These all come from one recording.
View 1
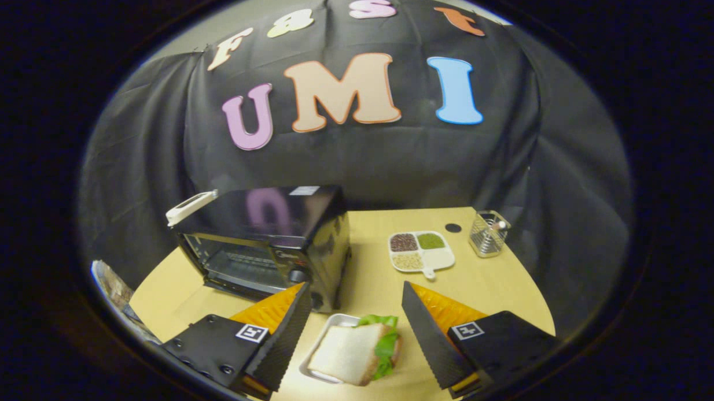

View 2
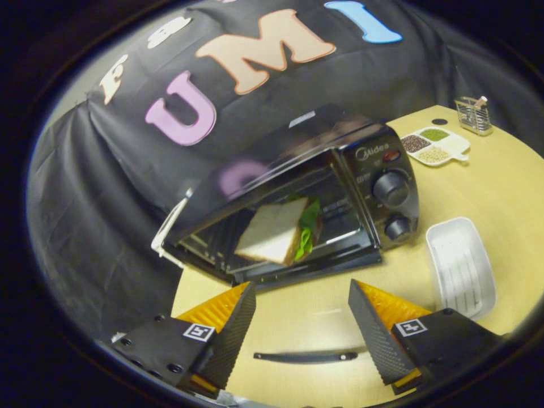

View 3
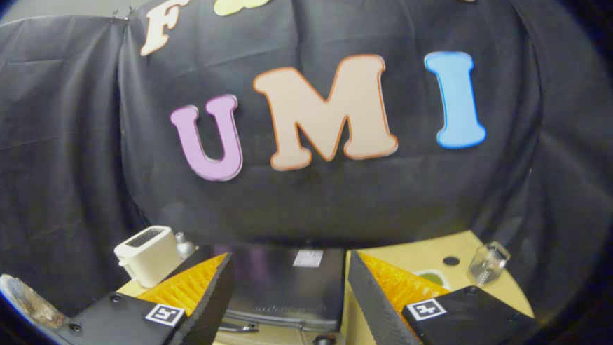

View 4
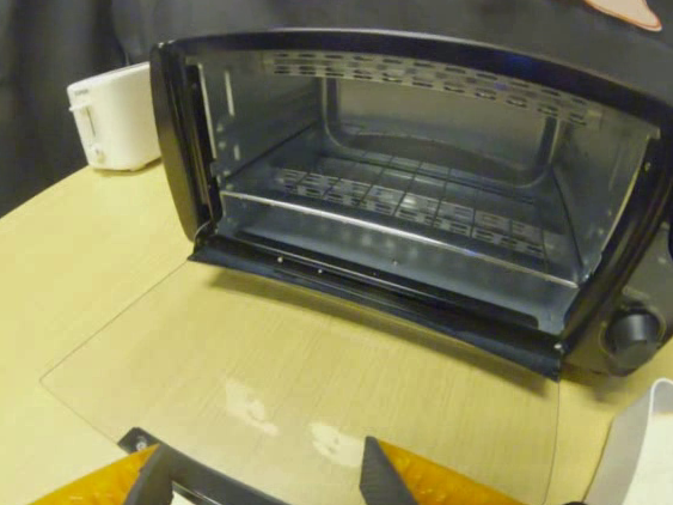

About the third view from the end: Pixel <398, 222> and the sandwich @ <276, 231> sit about 5.8 inches from each other.
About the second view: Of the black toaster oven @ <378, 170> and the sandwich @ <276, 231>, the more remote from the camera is the sandwich.
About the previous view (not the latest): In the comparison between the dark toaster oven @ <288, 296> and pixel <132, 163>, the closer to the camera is the dark toaster oven @ <288, 296>.
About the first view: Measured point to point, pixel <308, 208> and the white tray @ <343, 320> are 8.6 inches apart.
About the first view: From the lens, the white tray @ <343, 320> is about 9.7 inches away.
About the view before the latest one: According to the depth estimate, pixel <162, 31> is 24.2 inches from the camera.
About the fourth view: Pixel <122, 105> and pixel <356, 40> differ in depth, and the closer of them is pixel <356, 40>.
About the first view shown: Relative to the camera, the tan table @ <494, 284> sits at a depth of 10.8 inches.
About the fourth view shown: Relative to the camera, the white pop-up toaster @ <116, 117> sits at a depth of 16.3 inches.
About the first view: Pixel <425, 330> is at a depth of 3.0 inches.
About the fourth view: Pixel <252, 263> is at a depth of 10.3 inches.
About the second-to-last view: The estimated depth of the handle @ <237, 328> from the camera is 14.0 inches.
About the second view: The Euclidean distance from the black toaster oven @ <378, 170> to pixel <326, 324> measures 9.3 inches.
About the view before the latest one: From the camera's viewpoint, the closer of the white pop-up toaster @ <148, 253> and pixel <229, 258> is pixel <229, 258>.
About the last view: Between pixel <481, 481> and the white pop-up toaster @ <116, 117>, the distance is 21.6 inches.
